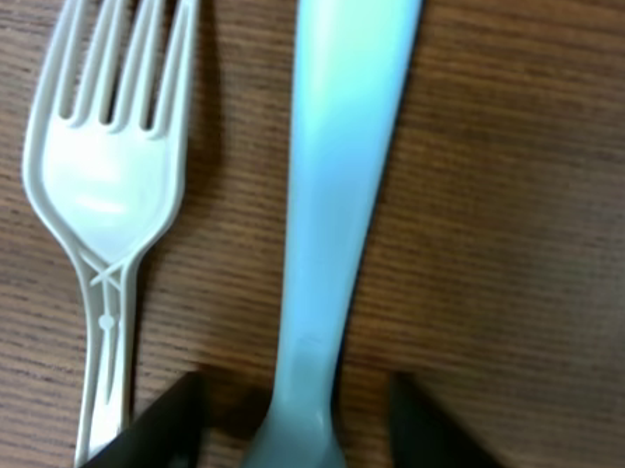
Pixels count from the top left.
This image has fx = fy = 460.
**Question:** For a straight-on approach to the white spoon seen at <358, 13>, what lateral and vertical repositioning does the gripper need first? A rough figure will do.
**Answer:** Slide 1cm right and 7cm up.

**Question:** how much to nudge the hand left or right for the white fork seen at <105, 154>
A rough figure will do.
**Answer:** Best guess: 3cm left.

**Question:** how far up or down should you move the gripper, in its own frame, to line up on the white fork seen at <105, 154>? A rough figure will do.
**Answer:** The gripper should go 5cm up.

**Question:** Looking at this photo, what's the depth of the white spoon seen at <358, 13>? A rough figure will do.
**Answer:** Approximately 8cm.

